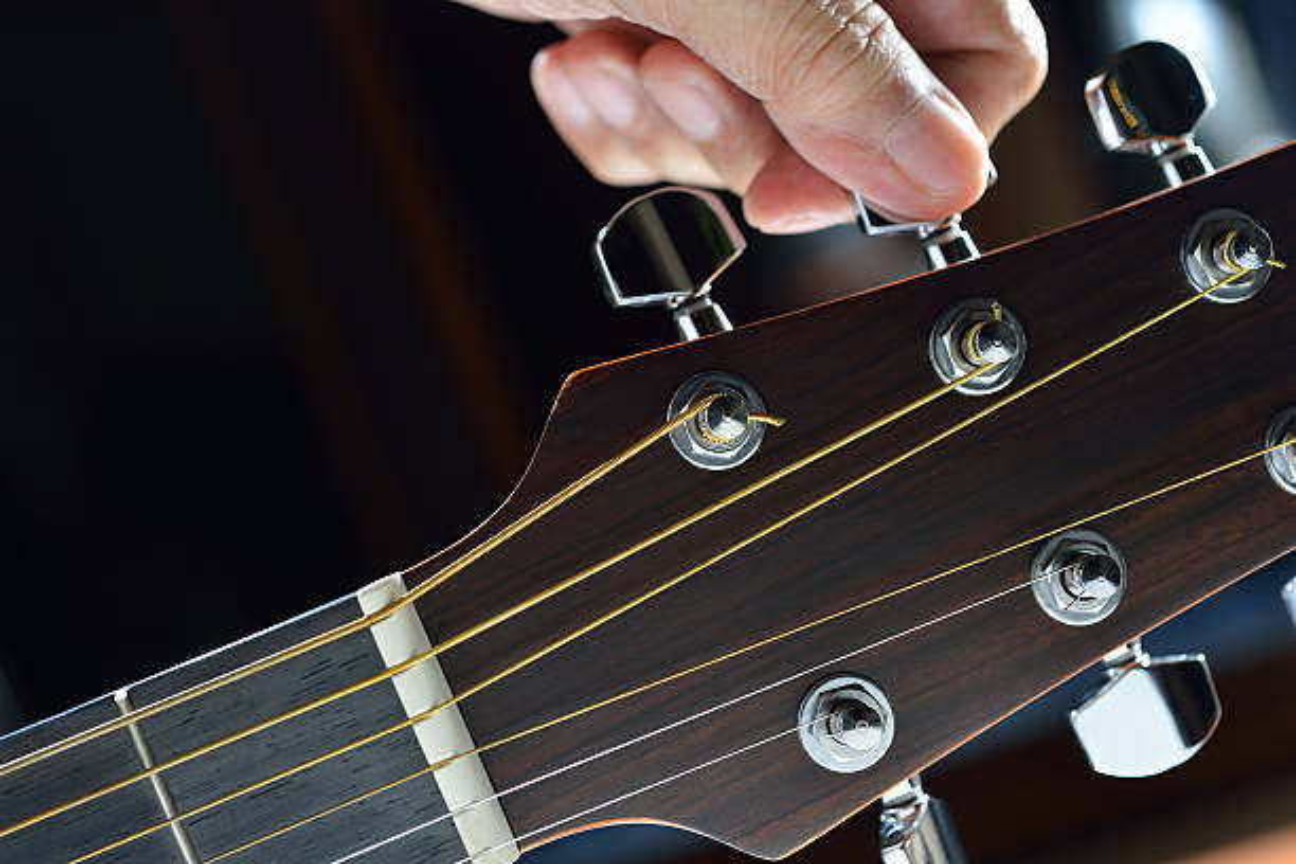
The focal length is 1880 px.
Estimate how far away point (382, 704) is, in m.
0.28
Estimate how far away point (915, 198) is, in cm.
28.9
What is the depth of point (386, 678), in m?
0.28
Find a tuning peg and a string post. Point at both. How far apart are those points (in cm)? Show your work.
Tuning peg: at (670, 257), depth: about 27.0 cm
String post: at (1227, 255), depth: about 26.5 cm
Gap in the image plane: about 7.8 cm
Depth gap = 27.0 - 26.5 = 0.5 cm
Total distance = sqrt(gap in the image plane^2 + depth gap^2) = sqrt(7.8^2 + 0.5^2) = 7.8 cm
